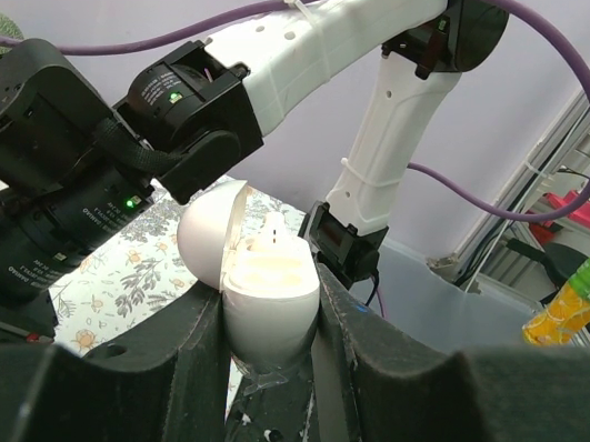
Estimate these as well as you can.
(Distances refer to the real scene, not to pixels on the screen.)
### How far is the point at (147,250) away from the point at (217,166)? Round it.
32 cm

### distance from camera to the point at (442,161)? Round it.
78 cm

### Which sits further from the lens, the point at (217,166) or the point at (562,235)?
the point at (562,235)

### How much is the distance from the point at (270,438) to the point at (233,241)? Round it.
35 cm

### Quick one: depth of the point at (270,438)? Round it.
40 cm

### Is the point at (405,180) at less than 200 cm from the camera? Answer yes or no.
yes

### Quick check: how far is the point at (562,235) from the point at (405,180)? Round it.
134 cm

